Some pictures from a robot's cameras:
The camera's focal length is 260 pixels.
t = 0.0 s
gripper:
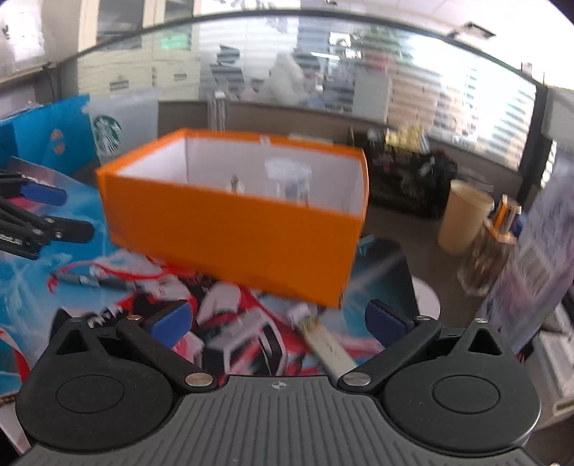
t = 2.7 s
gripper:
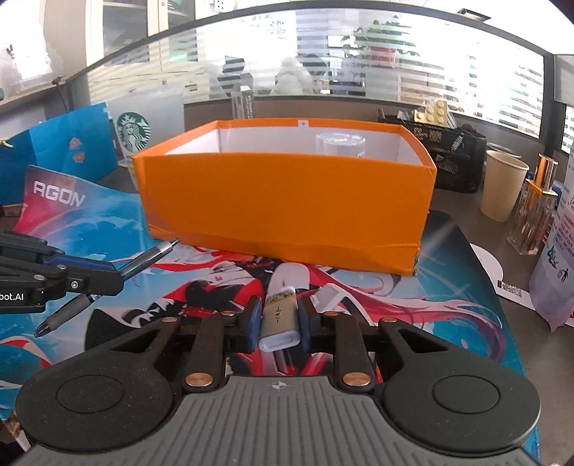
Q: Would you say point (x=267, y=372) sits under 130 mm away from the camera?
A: no
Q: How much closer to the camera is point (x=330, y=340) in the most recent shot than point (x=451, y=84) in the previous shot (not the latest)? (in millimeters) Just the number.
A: 284
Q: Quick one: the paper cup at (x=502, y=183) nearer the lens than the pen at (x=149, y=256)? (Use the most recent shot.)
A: no
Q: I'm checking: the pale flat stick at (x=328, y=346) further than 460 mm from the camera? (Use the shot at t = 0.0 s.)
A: no
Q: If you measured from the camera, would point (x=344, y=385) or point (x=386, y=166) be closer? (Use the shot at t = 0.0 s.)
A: point (x=344, y=385)
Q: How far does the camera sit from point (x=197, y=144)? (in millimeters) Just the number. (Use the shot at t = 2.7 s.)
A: 361
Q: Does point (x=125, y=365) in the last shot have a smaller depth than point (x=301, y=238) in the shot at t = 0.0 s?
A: yes
